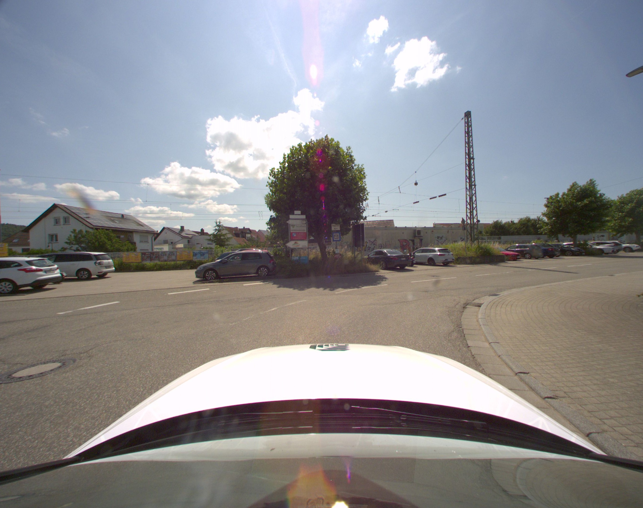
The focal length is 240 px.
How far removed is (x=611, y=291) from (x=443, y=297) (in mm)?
5240

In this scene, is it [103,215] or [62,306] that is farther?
[103,215]

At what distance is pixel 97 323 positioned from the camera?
5664 mm

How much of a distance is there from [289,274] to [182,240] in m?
58.5

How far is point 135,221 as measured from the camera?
48.7 metres

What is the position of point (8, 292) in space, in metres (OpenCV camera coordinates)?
(-13.00, 1.61, 9.86)

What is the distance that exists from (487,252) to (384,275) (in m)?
11.8

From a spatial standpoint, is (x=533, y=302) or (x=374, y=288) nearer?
(x=533, y=302)

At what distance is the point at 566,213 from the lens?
28.8m

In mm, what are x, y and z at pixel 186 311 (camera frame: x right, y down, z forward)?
(-3738, 1563, 6446)

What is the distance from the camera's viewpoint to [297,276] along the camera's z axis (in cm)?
1341

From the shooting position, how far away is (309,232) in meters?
17.1

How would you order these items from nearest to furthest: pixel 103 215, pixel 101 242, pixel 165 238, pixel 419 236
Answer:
pixel 419 236 < pixel 101 242 < pixel 103 215 < pixel 165 238

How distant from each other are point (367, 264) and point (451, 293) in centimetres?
743

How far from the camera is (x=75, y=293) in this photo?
974 cm

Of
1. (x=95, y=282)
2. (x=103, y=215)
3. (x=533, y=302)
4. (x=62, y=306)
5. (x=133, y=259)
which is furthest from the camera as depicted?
(x=103, y=215)

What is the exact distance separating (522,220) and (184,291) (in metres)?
79.2

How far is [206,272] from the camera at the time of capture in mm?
12360

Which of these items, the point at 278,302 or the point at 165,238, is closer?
the point at 278,302

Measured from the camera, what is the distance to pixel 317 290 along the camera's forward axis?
9.45 meters

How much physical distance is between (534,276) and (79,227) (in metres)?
56.2

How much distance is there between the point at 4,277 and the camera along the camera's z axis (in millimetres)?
9802

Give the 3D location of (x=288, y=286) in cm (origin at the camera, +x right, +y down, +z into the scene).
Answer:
(-161, 145, 1040)
